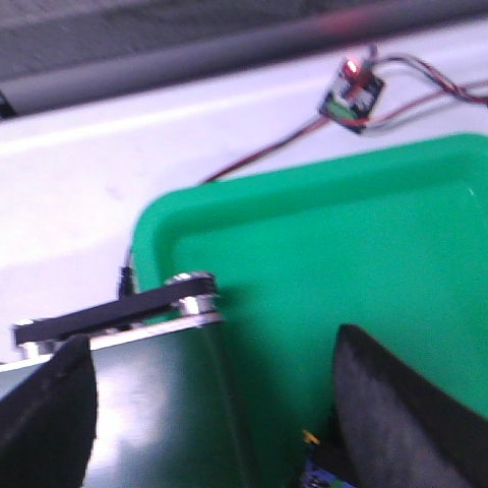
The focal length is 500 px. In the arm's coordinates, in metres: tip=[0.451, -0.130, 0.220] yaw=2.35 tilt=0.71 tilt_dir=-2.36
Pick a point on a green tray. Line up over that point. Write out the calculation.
Green tray: pixel (408, 243)
Going straight down, the gripper lands at: (221, 395)
Offset right in the picture ≈ 0.127 m
Offset up in the picture ≈ 0.098 m
Picture right, in the arm's axes = (cos(yaw), sin(yaw)) = (cos(2.35), sin(2.35)) = (-0.703, 0.711)
Picture up, in the arm's axes = (-sin(yaw), cos(yaw)) = (-0.711, -0.703)
Move = offset right × picture right + offset up × picture up = 0.127 × (-0.703, 0.711) + 0.098 × (-0.711, -0.703) = (-0.159, 0.021) m
Target = tip + move = (0.451, -0.130) + (-0.159, 0.021) = (0.292, -0.109) m
Length of the move = √((-0.159)² + 0.021²) = 0.160 m
Already lined up (within 0.02 m)? 0.160 ≥ 0.02, so no
